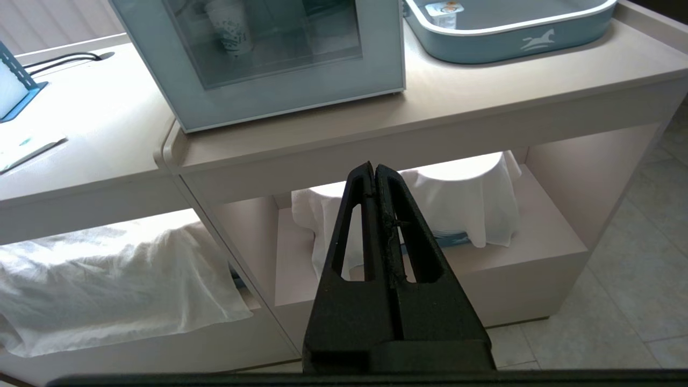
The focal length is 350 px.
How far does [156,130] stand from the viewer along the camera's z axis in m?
0.632

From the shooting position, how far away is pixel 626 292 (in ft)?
3.833

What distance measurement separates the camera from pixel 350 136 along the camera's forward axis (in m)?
0.536

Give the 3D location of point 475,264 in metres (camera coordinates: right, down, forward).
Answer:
(0.335, 0.176, 0.892)

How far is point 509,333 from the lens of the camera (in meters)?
1.139

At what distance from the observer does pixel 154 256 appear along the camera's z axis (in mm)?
861

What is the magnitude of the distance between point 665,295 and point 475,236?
84.3 cm

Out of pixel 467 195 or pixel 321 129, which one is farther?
pixel 467 195

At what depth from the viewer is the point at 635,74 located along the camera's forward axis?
523mm

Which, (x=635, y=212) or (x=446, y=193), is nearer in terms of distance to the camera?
(x=446, y=193)

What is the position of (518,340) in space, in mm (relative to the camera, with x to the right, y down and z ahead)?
(564, 469, 1120)

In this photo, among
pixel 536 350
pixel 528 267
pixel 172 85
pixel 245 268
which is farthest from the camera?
pixel 536 350

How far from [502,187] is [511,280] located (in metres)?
0.288

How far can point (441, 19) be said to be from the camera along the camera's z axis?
2.105 feet

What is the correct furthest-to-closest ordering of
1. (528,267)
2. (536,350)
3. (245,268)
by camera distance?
1. (536,350)
2. (528,267)
3. (245,268)

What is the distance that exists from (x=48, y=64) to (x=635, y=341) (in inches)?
76.22

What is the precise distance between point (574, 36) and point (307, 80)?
469 mm

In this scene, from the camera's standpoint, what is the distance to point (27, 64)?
101.1 centimetres

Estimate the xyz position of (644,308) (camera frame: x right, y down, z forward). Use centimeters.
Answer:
(97.9, 36.9, 112.8)

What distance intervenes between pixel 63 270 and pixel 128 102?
1.624 feet

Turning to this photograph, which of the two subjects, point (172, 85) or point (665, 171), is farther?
point (665, 171)

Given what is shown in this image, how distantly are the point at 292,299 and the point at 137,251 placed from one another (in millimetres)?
403

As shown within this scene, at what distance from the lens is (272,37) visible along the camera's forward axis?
1.639 feet
